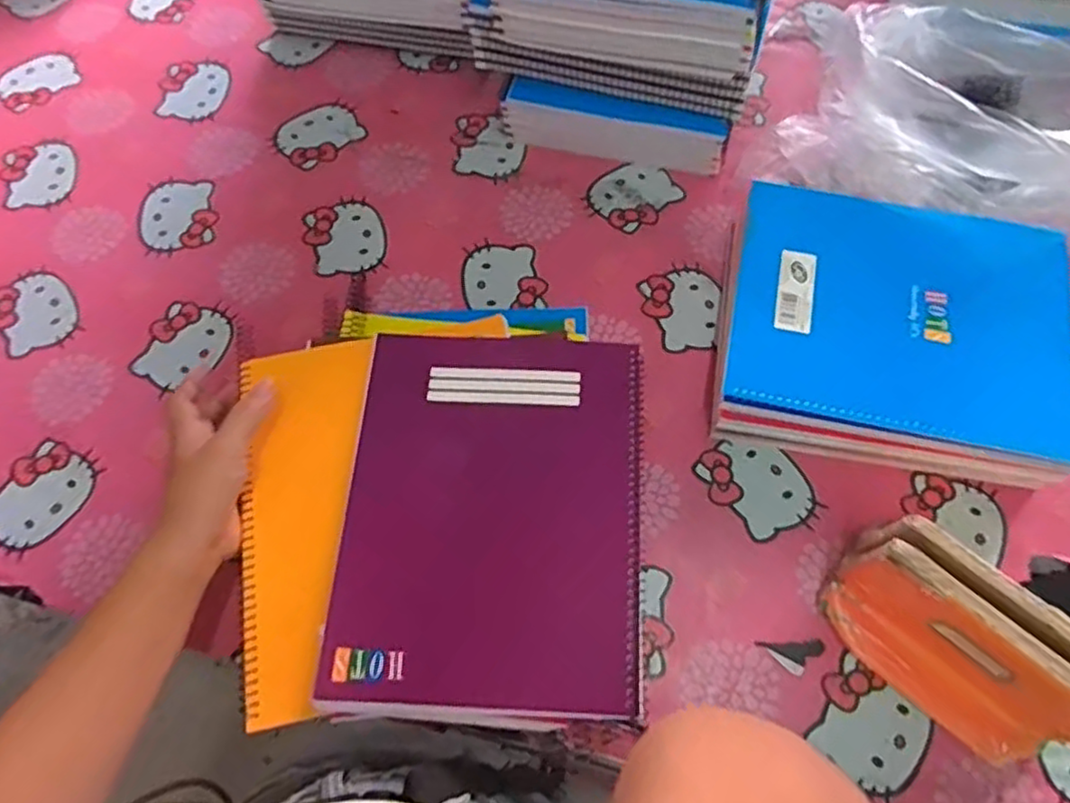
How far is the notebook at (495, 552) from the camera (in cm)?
46.1
